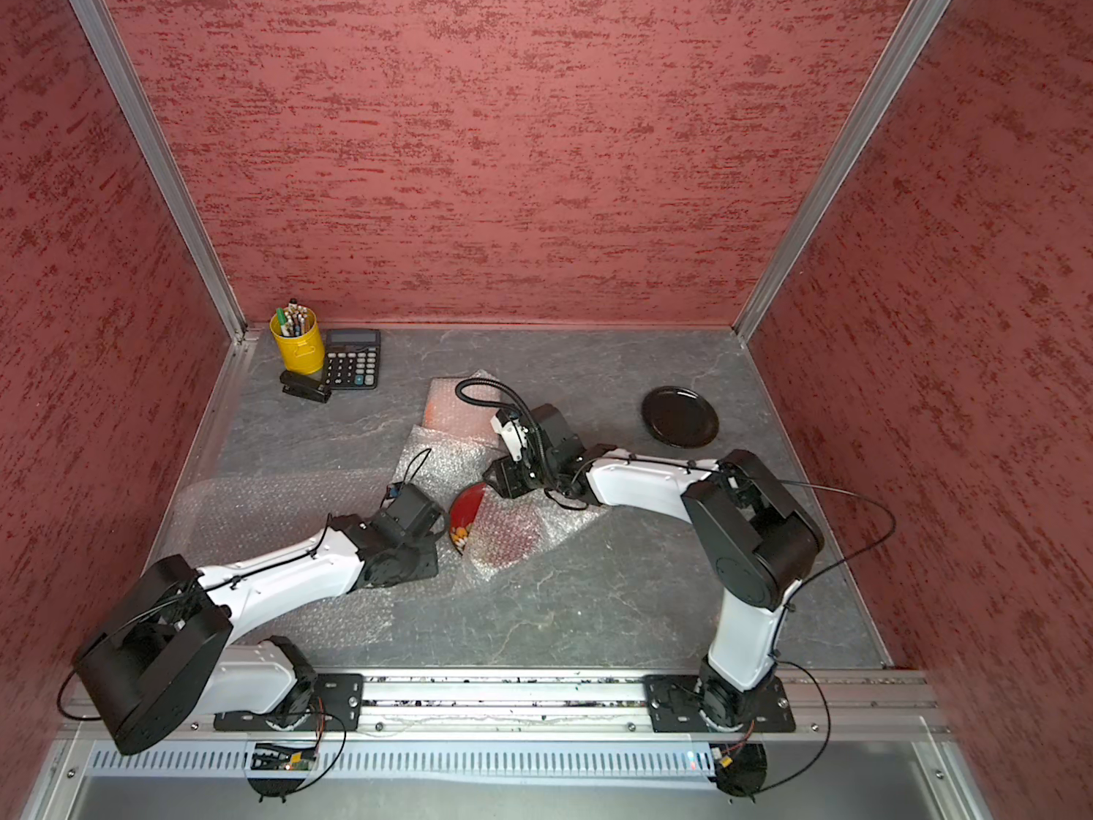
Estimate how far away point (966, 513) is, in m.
0.72
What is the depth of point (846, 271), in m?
0.95
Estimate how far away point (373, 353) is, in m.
1.16
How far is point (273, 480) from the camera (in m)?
0.98
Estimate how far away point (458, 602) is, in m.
0.85
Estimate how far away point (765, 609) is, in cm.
51.8
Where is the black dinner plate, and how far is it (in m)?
(668, 412), 1.078 m
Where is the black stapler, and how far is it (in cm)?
(305, 386), 108.9 cm
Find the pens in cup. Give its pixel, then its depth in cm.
(294, 320), 101.4 cm
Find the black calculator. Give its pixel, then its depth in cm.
(352, 355), 114.5 cm
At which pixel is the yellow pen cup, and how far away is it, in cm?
(298, 334), 105.3 cm
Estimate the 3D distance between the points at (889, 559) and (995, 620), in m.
0.17
